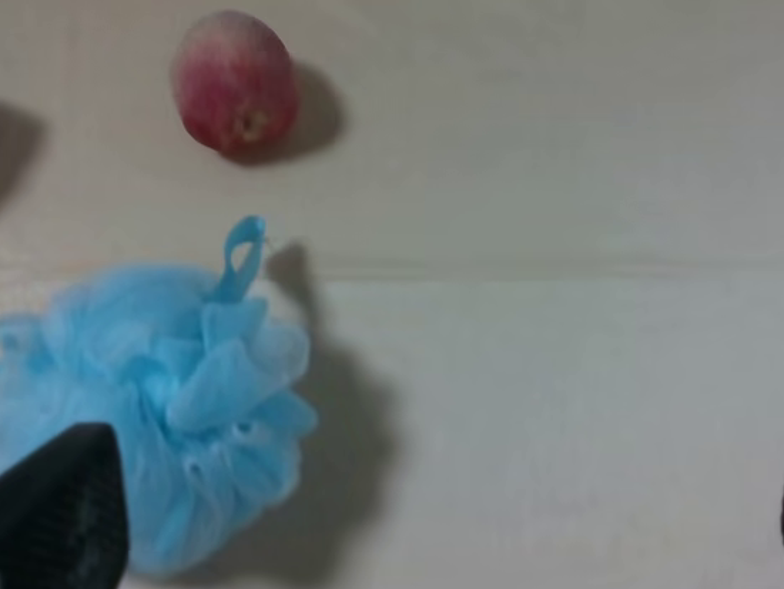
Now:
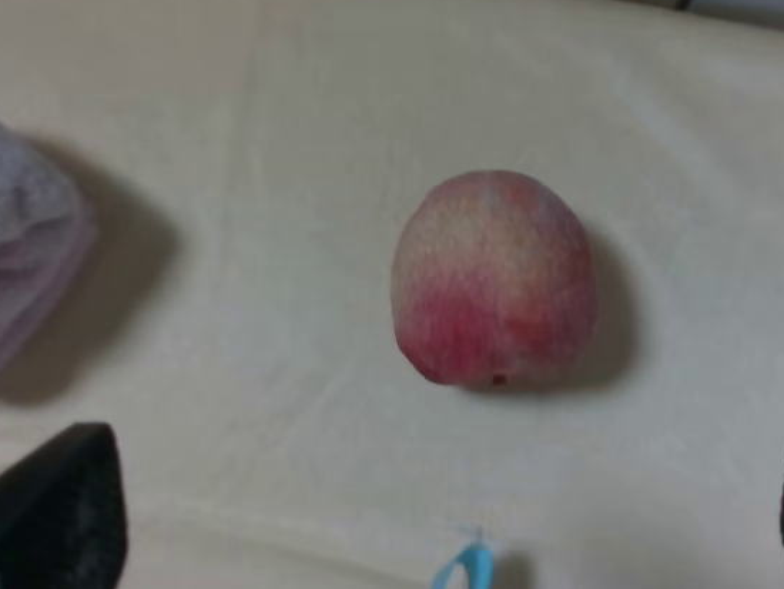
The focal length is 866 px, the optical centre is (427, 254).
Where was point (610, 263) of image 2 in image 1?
[317, 81]
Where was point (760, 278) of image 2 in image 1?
[406, 70]
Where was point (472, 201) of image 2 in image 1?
[203, 24]
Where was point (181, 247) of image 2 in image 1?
[45, 129]
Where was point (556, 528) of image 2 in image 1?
[312, 225]
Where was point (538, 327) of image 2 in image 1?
[250, 72]
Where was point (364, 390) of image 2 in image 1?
[178, 180]
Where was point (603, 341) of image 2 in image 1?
[321, 122]
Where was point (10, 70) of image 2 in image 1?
out of view
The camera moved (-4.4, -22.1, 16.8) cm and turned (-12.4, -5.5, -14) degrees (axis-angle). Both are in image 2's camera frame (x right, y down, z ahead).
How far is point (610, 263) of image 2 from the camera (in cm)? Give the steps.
Match in image 1: (317, 81)
Lens distortion: small
With the camera's turn undone = (317, 81) rotated by (12.4, 5.5, 14) degrees = (467, -136)
Parallax in y = -136 − 263 = -399 px
Pixels from centre = -136 − 254 = -390 px
Depth = (focal length × move down − pixels from centre × move ahead) ÷ parallax = (866 × (-22.1) − (-390) × 16.8) ÷ (-399) = (-19138.6 − (-6552)) ÷ (-399) = -12586.6 ÷ (-399) = 31.5 cm
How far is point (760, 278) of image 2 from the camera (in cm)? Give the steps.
Match in image 1: (406, 70)
Lens distortion: small
With the camera's turn undone = (406, 70) rotated by (12.4, 5.5, 14) degrees = (563, -127)
Parallax in y = -127 − 278 = -405 px
Pixels from centre = -127 − 254 = -381 px
Depth = (focal length × move down − pixels from centre × move ahead) ÷ parallax = (866 × (-22.1) − (-381) × 16.8) ÷ (-405) = (-19138.6 − (-6400.8)) ÷ (-405) = -12737.8 ÷ (-405) = 31.5 cm
